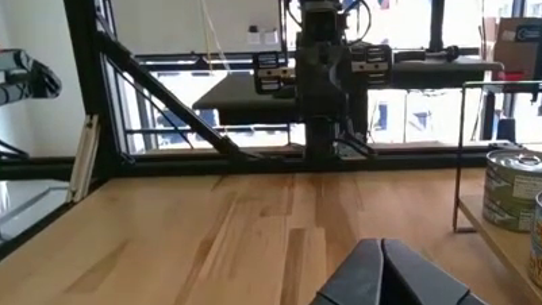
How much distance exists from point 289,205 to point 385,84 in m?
0.216

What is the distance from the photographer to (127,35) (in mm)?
3730

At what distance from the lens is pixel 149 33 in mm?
3680

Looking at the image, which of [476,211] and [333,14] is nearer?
[476,211]

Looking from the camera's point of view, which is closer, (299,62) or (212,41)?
(299,62)

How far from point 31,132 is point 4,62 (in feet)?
9.479

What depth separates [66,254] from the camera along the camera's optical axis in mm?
532

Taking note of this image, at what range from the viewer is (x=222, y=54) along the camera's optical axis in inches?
141.00

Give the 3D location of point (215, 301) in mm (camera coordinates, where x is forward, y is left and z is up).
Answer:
(415, 50, -140)

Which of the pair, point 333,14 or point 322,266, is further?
point 333,14

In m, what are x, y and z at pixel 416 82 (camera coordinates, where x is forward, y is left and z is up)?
(1.060, -0.363, 0.174)

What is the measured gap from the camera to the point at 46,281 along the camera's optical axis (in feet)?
1.560

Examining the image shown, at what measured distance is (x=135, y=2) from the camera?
364.6cm

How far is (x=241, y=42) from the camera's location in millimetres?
3535

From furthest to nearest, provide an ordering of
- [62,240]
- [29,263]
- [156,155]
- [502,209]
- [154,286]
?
[156,155], [62,240], [29,263], [154,286], [502,209]

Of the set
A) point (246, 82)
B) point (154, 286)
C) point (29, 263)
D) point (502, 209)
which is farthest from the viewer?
point (246, 82)

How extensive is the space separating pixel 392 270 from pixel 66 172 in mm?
821

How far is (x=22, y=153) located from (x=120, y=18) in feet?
10.154

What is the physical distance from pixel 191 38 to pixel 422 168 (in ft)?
10.259

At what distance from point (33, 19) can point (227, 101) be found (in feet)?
8.502

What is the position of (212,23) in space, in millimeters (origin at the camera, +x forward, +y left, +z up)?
(3542, 423, 982)

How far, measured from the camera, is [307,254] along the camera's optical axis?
19.09 inches

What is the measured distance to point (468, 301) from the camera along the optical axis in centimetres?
6.6
